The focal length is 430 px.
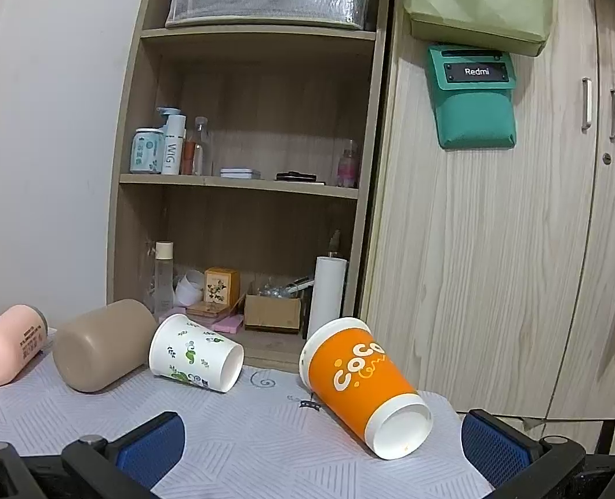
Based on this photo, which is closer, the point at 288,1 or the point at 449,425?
the point at 449,425

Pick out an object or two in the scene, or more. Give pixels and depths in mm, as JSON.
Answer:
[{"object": "wardrobe", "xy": [559, 235], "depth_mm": 661}]

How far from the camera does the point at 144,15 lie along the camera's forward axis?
2.448 feet

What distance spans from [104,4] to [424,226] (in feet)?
3.95

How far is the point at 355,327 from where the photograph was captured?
42.6 centimetres

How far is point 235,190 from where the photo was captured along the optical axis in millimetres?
1050

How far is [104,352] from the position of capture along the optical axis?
14.35 inches

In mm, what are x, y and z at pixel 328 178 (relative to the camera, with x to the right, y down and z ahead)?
(50, -171, 1029)

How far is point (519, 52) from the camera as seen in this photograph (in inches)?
23.03

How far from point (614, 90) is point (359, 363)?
2.363 feet

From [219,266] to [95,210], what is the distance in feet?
1.49

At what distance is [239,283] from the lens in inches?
40.63

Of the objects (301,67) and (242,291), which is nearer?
(301,67)

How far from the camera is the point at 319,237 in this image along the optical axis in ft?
3.42

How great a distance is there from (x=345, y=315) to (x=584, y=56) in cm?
68.3

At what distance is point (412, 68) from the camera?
26.05 inches

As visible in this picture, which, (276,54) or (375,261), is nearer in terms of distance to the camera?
(375,261)

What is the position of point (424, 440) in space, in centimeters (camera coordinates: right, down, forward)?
(10.2, 16.3, 33.7)
